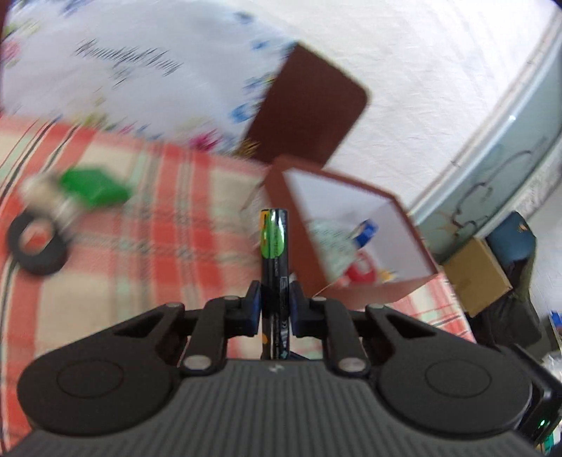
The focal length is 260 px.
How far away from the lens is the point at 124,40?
26.1 cm

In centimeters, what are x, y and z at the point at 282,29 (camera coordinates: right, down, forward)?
(1.4, -31.4, 33.2)

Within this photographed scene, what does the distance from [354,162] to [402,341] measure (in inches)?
24.39

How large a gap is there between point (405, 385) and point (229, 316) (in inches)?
2.62

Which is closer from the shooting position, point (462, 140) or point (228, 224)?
point (228, 224)

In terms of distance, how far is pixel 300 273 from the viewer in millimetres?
270

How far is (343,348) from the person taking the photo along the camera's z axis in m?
0.065

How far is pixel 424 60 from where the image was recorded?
427 mm

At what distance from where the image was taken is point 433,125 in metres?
0.591

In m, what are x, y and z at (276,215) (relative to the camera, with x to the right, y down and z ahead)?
(0.001, -0.005, 0.128)

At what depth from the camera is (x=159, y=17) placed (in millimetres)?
255

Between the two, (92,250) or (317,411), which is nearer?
(317,411)

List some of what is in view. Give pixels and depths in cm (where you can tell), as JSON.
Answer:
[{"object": "black marker", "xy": [275, 239], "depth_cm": 12.7}, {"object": "checked tablecloth", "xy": [105, 267], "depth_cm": 22.0}, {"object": "green box", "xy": [93, 186], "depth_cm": 20.9}, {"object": "black tape roll", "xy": [35, 242]}, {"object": "open brown box", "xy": [281, 190], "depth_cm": 31.5}]

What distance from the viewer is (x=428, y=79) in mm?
471

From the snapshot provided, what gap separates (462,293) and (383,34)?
54.30 inches

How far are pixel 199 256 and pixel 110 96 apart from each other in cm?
29.7

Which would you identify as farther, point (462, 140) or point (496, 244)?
point (496, 244)

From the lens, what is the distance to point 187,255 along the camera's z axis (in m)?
0.284
